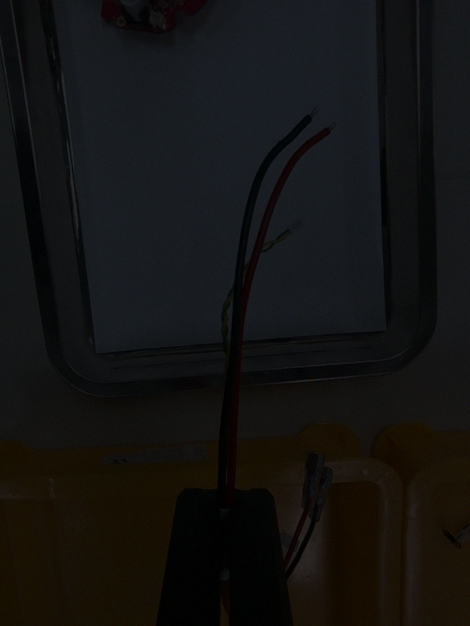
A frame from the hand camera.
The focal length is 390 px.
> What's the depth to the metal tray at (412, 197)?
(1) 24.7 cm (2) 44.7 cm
1
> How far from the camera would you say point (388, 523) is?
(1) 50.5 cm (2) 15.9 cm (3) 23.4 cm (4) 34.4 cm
3
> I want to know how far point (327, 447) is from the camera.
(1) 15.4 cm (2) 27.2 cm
2
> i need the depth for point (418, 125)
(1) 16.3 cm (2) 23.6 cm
2
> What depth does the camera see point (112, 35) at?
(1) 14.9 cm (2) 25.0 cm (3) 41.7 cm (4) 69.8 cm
2
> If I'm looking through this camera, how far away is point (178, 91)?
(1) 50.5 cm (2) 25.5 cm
2
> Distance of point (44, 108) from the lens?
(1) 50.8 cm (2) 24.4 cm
2
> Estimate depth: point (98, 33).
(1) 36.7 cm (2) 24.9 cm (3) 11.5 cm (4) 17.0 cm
2
